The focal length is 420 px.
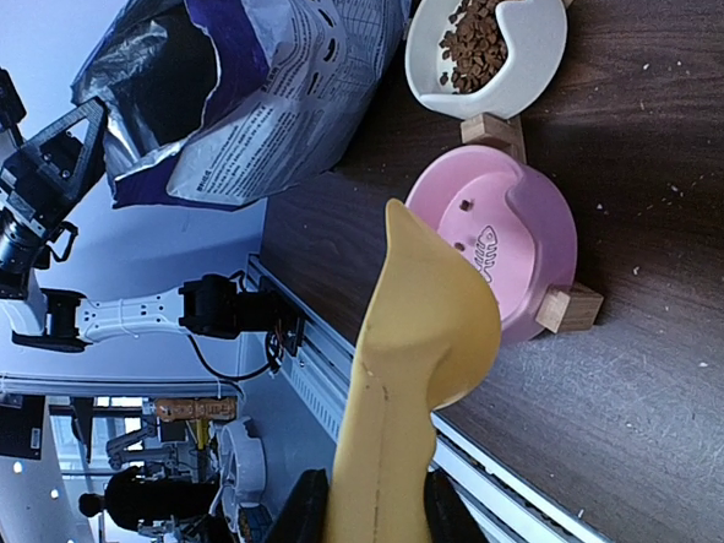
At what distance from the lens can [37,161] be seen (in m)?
0.244

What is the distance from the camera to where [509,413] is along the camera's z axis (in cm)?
26.6

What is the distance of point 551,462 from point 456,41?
0.304m

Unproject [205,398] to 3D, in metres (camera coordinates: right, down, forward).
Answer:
(-0.348, 0.282, 0.850)

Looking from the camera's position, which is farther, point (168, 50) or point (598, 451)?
point (168, 50)

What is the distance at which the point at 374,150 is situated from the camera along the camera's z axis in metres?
0.433

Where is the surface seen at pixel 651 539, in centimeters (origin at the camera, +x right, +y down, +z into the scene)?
(16.1, 15.2, 16.0)

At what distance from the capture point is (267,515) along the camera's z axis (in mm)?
643

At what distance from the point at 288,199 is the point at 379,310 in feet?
1.855

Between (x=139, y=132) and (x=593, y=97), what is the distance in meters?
0.313

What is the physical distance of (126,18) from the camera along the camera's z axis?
0.680 ft

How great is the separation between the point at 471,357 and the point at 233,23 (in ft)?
0.693

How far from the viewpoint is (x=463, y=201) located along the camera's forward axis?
0.912 ft

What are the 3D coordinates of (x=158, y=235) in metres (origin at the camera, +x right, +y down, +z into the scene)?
(-0.387, -0.067, 0.727)

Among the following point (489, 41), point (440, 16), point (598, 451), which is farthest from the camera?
point (440, 16)

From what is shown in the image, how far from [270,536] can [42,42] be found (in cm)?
84.6

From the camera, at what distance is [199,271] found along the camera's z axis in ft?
2.573

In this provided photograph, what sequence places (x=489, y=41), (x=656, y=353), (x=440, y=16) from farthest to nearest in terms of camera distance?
(x=440, y=16), (x=489, y=41), (x=656, y=353)

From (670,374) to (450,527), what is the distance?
17.8cm

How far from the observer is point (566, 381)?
0.748 feet

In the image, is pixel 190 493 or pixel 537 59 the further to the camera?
pixel 190 493

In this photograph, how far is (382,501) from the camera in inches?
2.90

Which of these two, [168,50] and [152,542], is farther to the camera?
[152,542]
